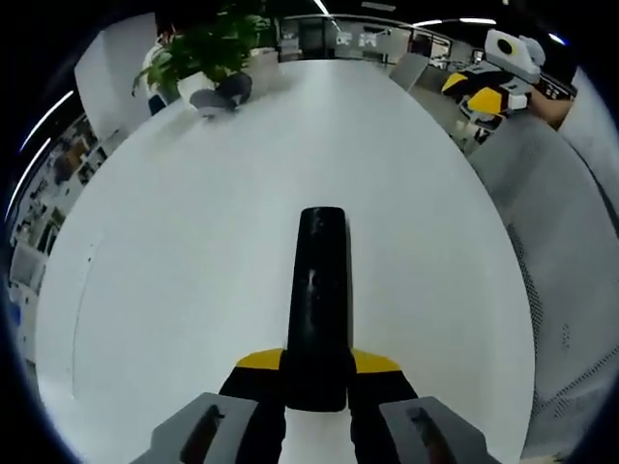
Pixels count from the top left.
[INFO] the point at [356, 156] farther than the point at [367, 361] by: 14.2 cm
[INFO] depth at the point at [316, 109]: 32.1 cm
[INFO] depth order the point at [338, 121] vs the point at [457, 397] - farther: The point at [338, 121]
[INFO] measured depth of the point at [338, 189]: 19.9 cm
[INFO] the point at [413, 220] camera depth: 17.7 cm
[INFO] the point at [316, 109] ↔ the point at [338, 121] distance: 7.3 cm
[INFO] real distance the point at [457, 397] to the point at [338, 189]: 21.6 cm
